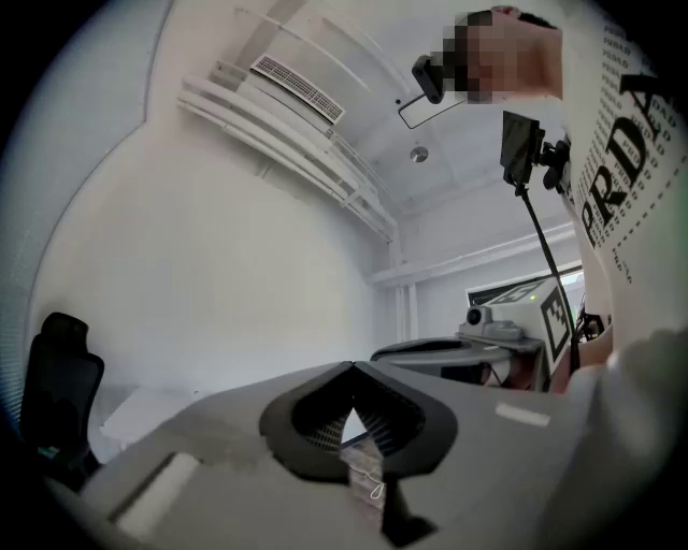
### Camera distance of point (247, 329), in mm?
About 1075 millimetres.

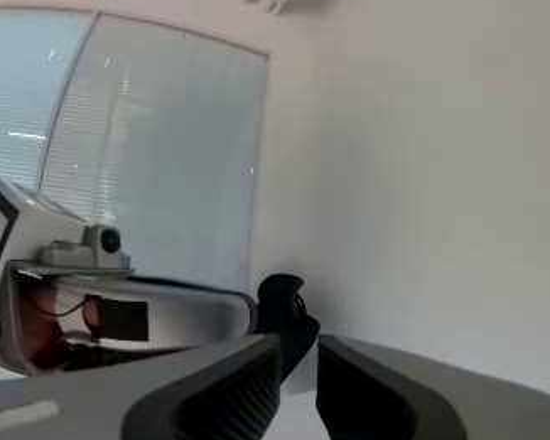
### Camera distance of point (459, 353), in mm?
About 556 millimetres.

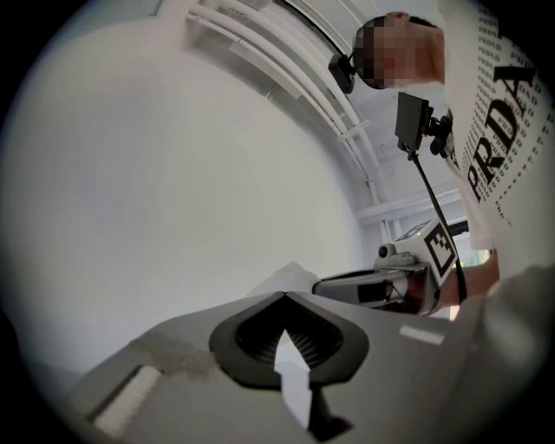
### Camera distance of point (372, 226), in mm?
About 1822 millimetres.

